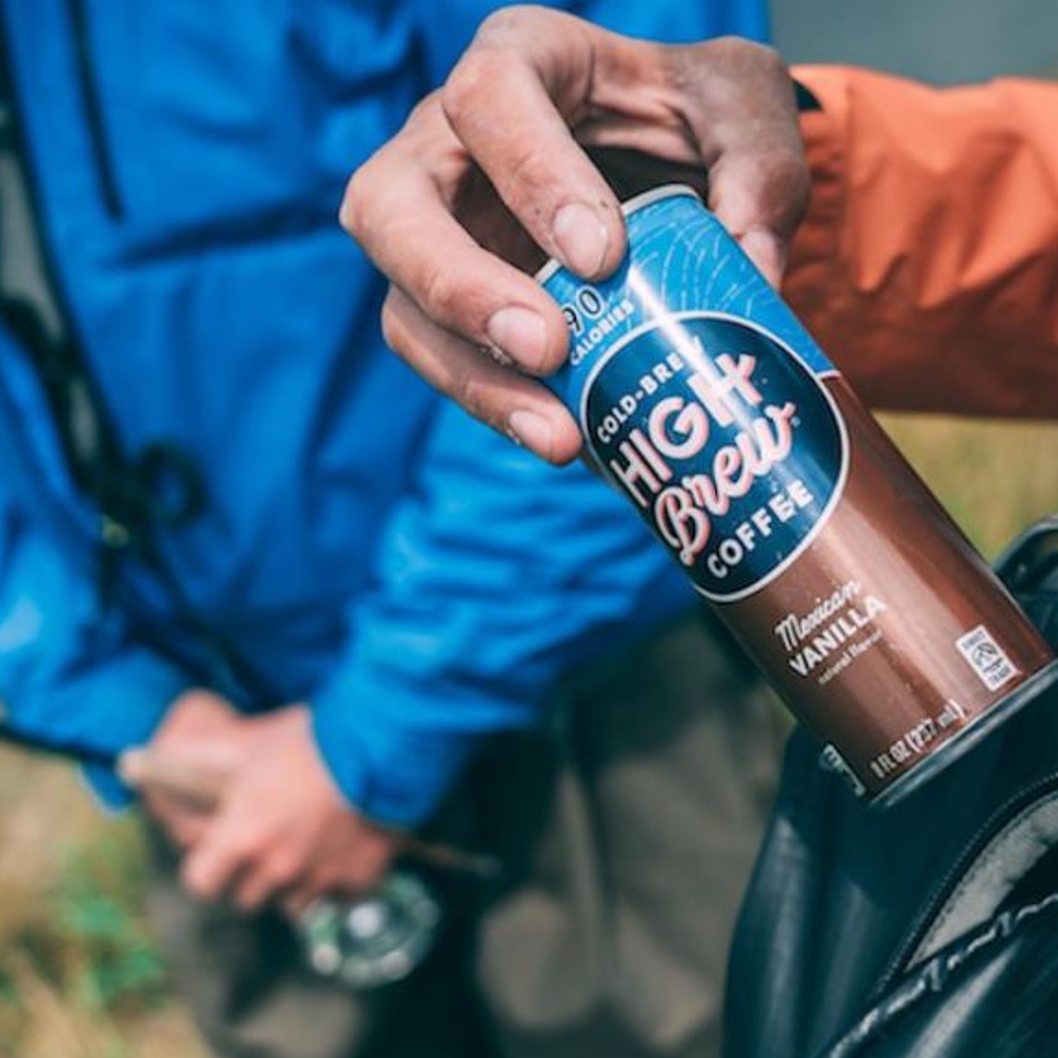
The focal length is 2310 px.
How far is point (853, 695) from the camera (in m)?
0.49
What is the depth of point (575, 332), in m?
0.50
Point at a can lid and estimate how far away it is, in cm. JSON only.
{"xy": [629, 214], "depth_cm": 50.5}
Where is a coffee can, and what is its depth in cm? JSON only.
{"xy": [790, 504], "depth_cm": 48.8}
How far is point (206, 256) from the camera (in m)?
0.74
